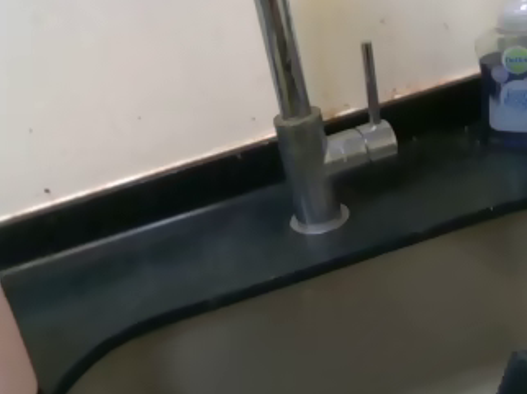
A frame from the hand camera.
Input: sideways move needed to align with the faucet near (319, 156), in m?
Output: Looks like 0.054 metres to the right.
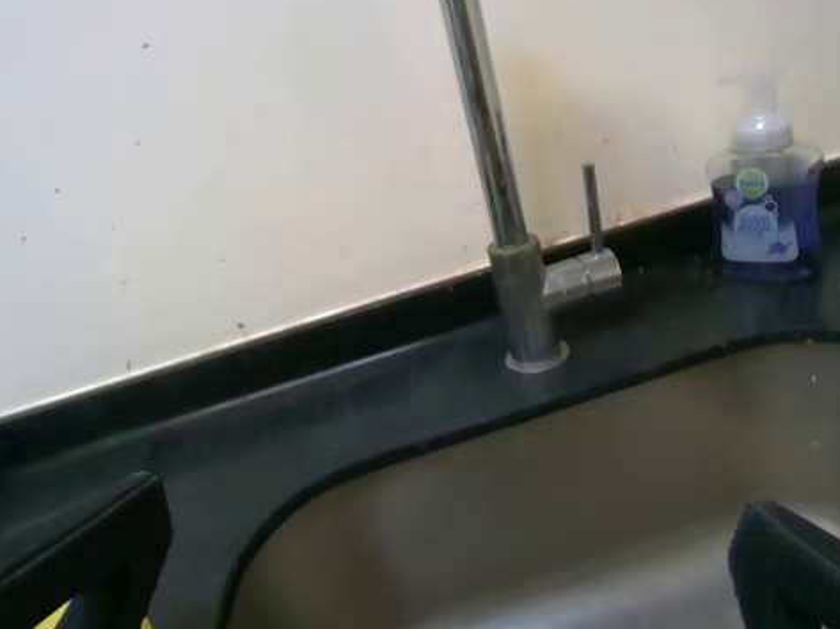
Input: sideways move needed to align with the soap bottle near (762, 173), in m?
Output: Looks like 0.229 metres to the right.
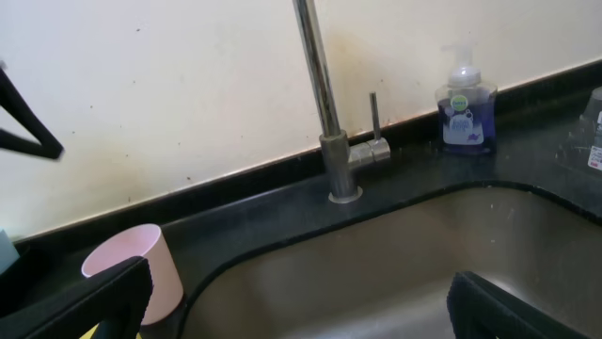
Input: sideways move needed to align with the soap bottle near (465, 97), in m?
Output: Looks like 0.229 metres to the right.
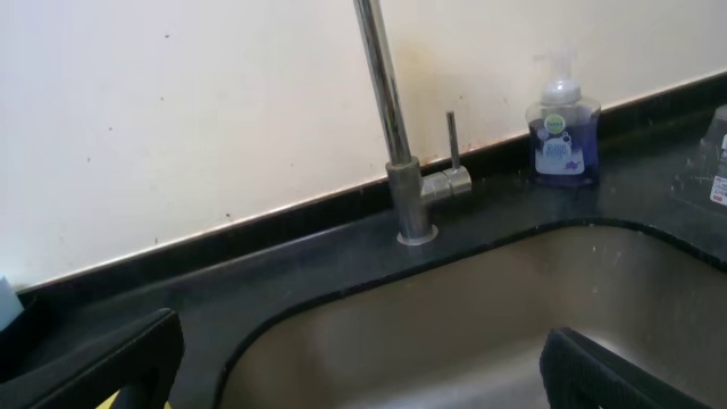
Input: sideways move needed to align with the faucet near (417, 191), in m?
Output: Looks like 0.054 metres to the right.
